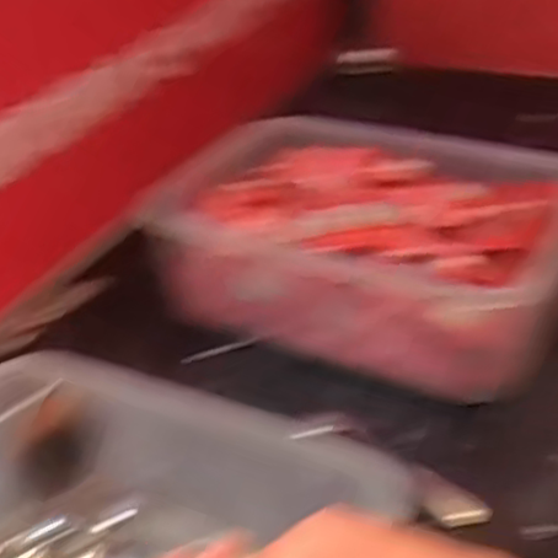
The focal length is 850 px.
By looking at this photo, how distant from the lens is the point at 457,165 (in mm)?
821

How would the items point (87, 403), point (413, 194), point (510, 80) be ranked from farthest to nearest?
point (510, 80)
point (413, 194)
point (87, 403)

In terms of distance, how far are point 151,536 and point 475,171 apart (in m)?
0.452

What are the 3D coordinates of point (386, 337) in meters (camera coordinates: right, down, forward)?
(0.087, 0.047, 0.697)

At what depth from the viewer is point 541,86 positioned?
4.647ft

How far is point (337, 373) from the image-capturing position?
2.397 ft

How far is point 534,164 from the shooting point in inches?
31.35

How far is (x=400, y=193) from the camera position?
791mm

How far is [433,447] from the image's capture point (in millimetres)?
654

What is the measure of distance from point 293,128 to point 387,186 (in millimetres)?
147

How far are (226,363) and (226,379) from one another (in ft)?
0.061

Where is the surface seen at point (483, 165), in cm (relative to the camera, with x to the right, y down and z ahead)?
(19.2, -10.7, 81.2)

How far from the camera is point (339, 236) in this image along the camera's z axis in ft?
2.413

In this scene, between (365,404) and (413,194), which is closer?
(365,404)

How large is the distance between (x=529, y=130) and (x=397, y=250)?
0.447 m

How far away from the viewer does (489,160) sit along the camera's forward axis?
81.3cm

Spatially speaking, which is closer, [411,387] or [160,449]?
[160,449]

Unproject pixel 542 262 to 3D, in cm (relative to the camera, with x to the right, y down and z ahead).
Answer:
(21.7, -1.4, 71.5)

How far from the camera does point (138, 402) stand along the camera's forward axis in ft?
1.820

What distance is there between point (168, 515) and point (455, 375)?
0.854ft

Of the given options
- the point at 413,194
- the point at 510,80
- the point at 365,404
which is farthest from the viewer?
the point at 510,80

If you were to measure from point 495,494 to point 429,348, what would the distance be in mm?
128
